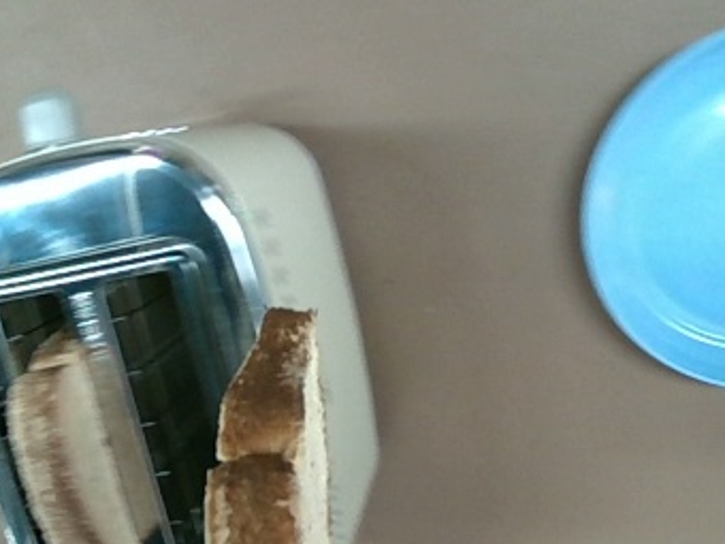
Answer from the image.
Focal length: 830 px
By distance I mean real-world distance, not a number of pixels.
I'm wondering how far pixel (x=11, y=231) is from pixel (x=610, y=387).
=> 35.1 centimeters
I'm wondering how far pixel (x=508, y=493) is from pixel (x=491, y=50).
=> 27.2 centimeters
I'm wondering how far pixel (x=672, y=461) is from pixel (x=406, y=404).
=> 16.7 centimeters
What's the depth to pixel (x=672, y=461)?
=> 50.9 centimeters
